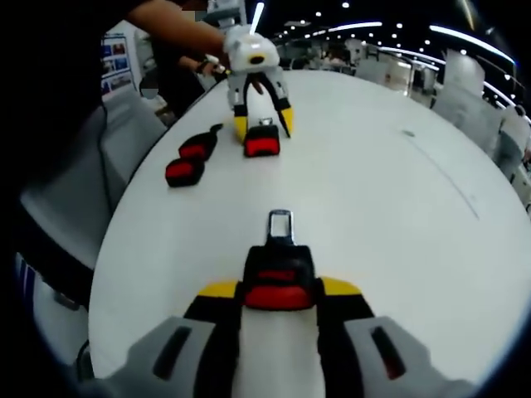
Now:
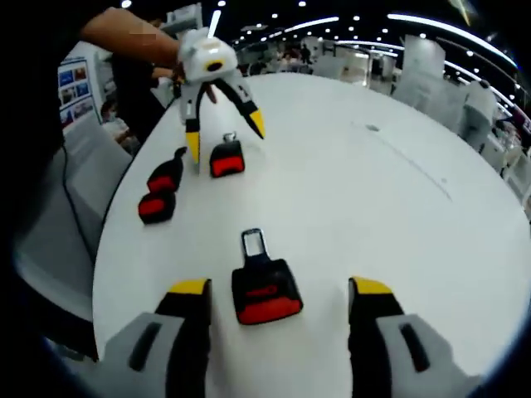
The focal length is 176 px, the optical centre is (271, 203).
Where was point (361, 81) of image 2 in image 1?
[402, 91]
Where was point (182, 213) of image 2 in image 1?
[210, 183]
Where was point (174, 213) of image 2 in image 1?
[201, 180]
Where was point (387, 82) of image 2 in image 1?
[428, 95]
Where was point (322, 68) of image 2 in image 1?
[364, 72]
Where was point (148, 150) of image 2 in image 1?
[183, 124]
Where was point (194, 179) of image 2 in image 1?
[226, 155]
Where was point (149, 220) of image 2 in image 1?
[175, 184]
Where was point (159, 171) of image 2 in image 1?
[192, 140]
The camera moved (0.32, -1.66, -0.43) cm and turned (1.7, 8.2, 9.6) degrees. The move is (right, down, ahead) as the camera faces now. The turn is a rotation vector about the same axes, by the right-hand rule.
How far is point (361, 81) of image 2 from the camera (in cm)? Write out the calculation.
Same point in image 1: (402, 91)
Lens distortion: too large to triangulate
Depth ≈ 370.4 cm
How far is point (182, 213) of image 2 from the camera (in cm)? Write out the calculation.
Same point in image 1: (210, 183)
Lens distortion: too large to triangulate
Depth ≈ 21.4 cm
